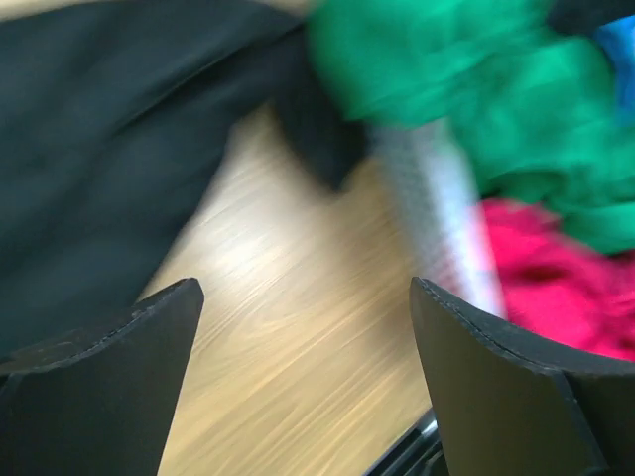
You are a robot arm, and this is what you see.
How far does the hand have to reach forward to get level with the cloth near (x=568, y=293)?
4.6 centimetres
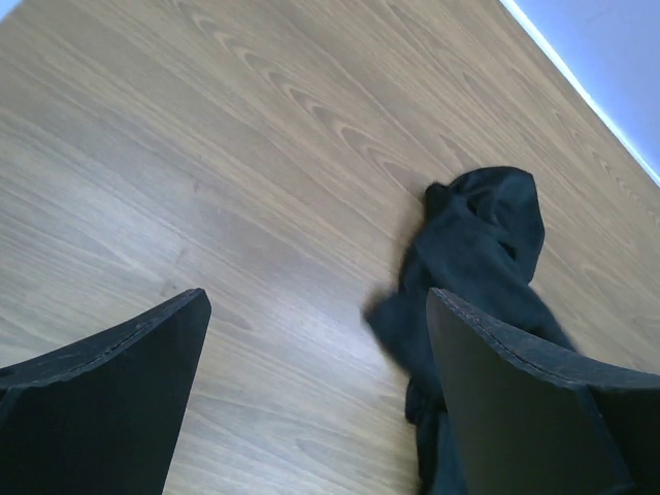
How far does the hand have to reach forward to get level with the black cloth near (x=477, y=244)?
20.1 centimetres
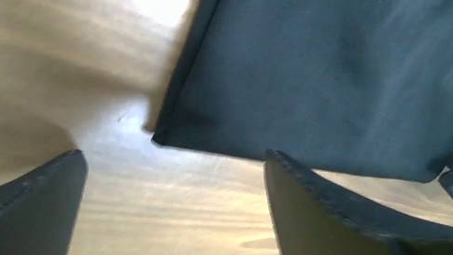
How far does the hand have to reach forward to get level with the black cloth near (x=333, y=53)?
7.0 centimetres
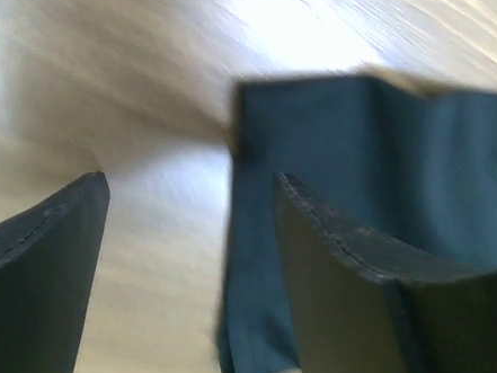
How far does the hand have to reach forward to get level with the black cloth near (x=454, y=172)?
2.5 centimetres
